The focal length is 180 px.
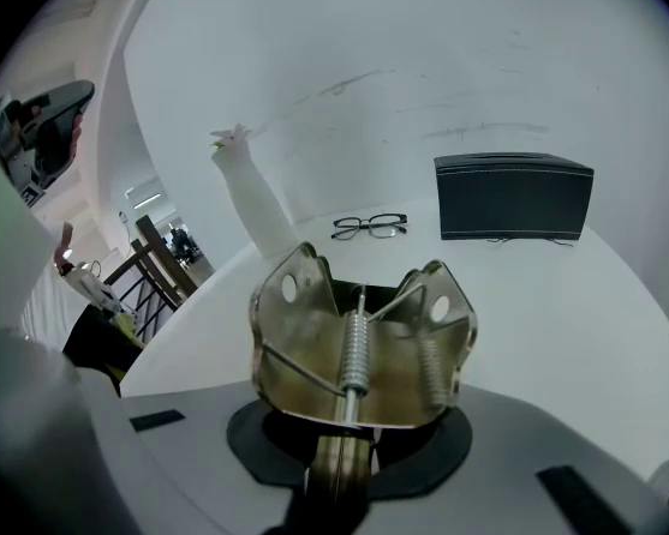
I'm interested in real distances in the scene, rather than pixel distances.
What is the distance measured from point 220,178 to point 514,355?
817mm

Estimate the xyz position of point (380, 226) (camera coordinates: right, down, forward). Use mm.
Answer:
(80, -74, 312)

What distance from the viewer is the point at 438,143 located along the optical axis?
0.925 feet

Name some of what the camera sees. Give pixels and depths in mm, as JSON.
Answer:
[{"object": "black box", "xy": [513, 197], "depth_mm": 141}]

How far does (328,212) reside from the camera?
1.546ft

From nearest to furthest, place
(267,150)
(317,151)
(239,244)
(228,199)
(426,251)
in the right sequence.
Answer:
(426,251) < (317,151) < (267,150) < (228,199) < (239,244)

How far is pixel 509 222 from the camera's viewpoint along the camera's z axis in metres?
0.158

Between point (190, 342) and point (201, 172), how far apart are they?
65.3cm

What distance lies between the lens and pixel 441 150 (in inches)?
11.33

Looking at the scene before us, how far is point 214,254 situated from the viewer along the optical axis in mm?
904

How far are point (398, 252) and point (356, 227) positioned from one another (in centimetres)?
12.6

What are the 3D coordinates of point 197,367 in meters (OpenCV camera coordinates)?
(-0.185, 0.130, 0.194)

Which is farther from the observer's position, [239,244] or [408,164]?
[239,244]

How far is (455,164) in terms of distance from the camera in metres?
0.160

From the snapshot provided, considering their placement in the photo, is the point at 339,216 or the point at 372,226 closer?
the point at 372,226

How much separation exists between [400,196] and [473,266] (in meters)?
0.265

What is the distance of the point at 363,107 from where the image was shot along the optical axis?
0.297 m

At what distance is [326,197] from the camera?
0.450 meters
